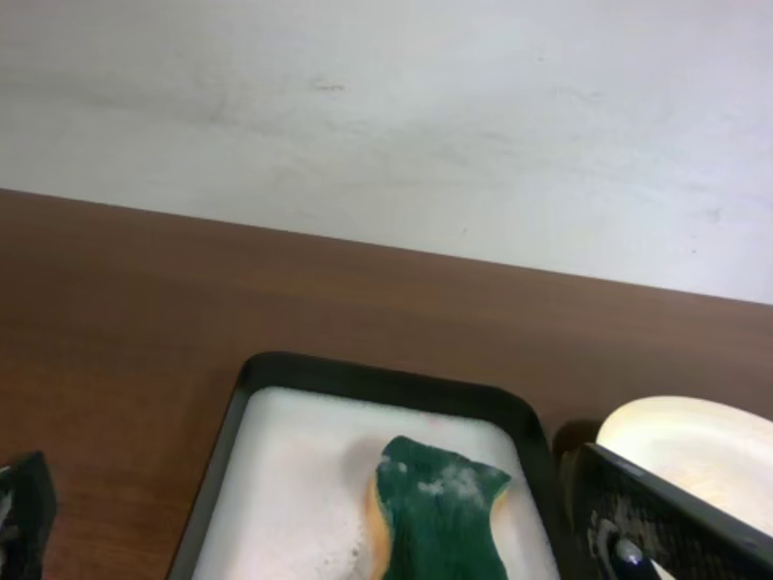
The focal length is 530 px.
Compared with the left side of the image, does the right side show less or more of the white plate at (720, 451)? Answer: more
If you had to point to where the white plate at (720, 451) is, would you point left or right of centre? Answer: right
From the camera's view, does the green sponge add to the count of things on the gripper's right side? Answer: yes
